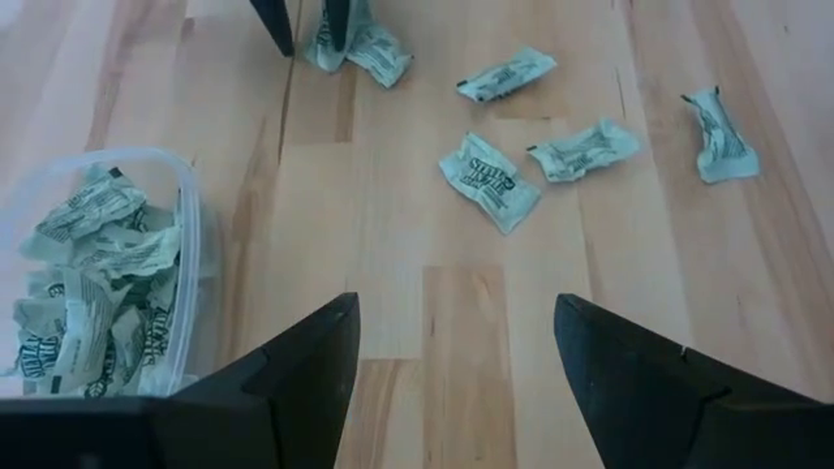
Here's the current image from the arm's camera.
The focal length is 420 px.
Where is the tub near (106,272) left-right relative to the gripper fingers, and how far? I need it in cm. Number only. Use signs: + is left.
15.5
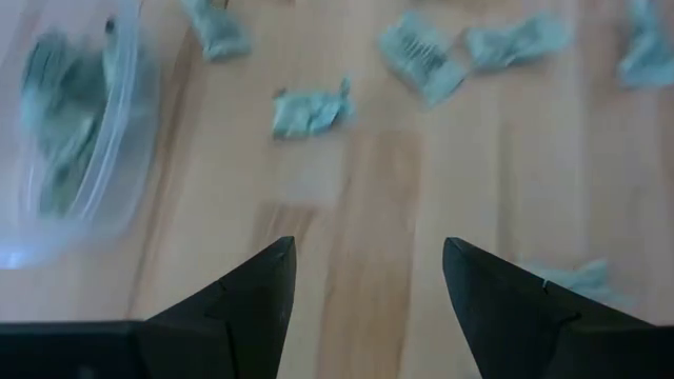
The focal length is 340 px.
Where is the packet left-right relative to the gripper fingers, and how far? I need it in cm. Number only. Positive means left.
2.6
